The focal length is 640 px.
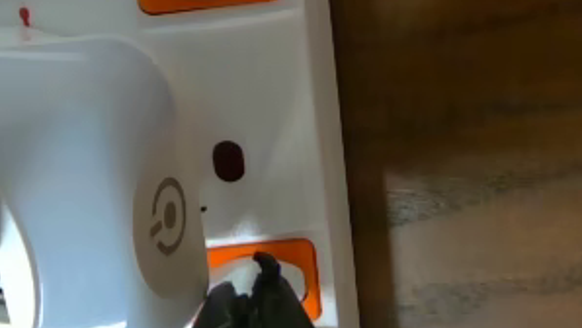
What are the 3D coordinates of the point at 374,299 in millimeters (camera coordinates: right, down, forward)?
(16, 26, 128)

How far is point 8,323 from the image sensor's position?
7.5cm

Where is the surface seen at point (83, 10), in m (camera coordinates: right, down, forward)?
(-0.032, -0.024, 0.094)

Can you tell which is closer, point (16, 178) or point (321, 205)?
point (16, 178)

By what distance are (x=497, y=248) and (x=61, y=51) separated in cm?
8.2

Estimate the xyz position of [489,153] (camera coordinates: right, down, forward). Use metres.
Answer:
(0.033, -0.002, 0.112)

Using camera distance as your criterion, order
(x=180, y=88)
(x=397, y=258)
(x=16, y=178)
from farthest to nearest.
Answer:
(x=397, y=258), (x=180, y=88), (x=16, y=178)

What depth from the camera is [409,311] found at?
0.417ft

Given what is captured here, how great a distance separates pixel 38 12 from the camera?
96mm

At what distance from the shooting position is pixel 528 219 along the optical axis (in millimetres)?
114

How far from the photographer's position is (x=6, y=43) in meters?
0.080

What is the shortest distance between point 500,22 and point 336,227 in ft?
0.140

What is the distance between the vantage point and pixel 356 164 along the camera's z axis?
0.390 feet

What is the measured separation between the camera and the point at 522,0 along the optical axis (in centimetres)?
10.1

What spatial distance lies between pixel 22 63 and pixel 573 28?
0.081 meters

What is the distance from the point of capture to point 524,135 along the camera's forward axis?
0.357 ft

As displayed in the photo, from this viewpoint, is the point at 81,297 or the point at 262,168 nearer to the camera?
the point at 81,297

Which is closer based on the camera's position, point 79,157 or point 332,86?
point 79,157

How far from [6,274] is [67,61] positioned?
0.026 meters

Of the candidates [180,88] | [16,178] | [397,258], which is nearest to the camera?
[16,178]

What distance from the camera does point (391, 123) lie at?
11.4 cm

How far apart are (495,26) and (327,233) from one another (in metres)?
0.043
